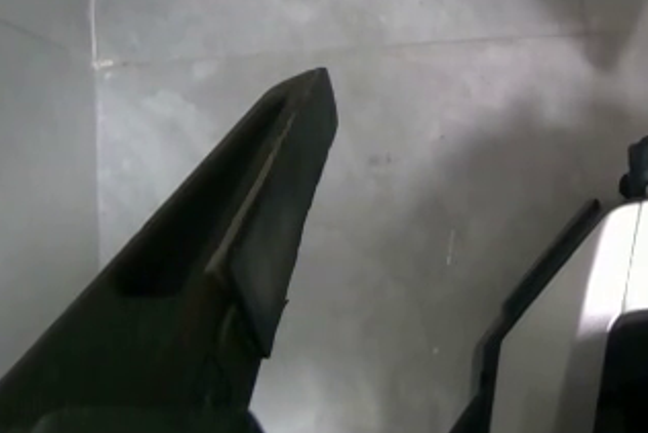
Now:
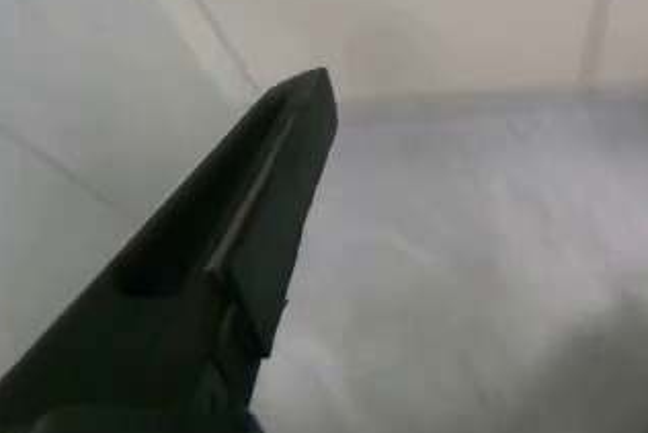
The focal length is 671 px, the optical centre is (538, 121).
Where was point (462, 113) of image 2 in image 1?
out of view
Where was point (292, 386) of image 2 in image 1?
[155, 151]
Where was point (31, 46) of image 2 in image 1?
out of view
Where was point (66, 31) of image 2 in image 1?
out of view
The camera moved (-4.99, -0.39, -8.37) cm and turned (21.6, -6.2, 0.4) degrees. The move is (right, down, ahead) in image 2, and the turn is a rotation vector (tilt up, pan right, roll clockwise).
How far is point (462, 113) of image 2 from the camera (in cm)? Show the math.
In image 1: out of view, so can't triangulate
Depth by eye: about 98.9 cm
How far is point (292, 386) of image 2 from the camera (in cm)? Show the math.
In image 1: (155, 151)
Lens distortion: small
Corrected for the turn = (155, 151) rotated by (-21.6, 6.2, -0.4) degrees = (218, 415)
Parallax in x = 218 - 292 = -74 px
Pixels from centre = 218 - 538 = -320 px
Depth = (focal length * move right - pixels from centre * move ahead) / parallax = (671 * (-4.99) - (-320) * (-8.37)) / (-74) = (-3348.29 - 2678.4) / (-74) = -6026.69 / (-74) = 81.4 cm
